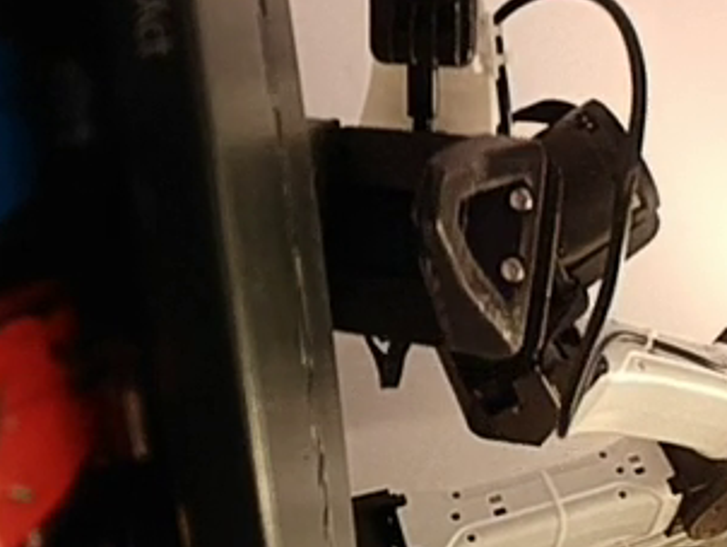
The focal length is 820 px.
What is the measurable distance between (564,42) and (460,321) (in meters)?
0.529

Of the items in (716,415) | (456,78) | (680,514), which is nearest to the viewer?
(456,78)

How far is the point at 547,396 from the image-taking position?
368 mm

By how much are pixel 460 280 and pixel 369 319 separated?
55 millimetres

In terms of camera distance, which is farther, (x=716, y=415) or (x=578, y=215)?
(x=716, y=415)

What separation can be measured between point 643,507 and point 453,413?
0.864 ft

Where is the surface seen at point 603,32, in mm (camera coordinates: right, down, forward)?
(217, -210, 691)

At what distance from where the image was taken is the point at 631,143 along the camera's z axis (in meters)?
0.328

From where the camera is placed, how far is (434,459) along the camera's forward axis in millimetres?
769

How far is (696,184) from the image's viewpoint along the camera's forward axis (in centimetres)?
74.4

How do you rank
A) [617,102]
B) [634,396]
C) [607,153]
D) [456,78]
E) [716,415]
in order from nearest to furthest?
[456,78] → [607,153] → [634,396] → [716,415] → [617,102]

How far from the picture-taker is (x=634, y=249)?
0.367m

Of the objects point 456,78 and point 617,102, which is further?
point 617,102

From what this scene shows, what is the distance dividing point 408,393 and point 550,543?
25.1 cm

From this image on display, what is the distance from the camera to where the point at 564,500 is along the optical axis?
0.521 metres

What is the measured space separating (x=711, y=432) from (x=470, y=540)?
0.549 ft

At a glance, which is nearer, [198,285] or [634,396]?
[198,285]

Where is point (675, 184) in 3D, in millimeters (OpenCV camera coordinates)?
(297, -82, 740)

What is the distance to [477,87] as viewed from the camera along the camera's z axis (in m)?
0.281

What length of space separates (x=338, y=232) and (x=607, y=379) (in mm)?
201

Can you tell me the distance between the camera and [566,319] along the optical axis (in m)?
0.374

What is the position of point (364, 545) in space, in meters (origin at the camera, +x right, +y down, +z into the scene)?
(0.004, 0.176, 0.514)

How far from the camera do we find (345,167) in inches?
10.77
